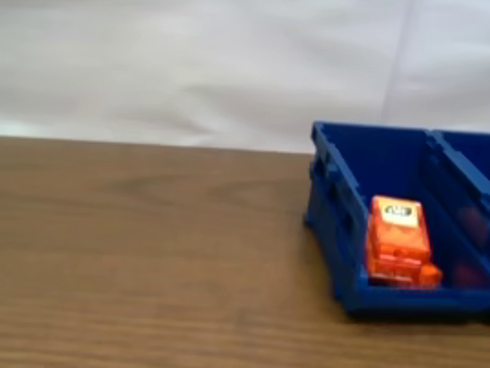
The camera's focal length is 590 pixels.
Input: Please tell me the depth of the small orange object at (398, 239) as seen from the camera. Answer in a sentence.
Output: Measured from the camera, the small orange object at (398, 239) is 40.5cm away.
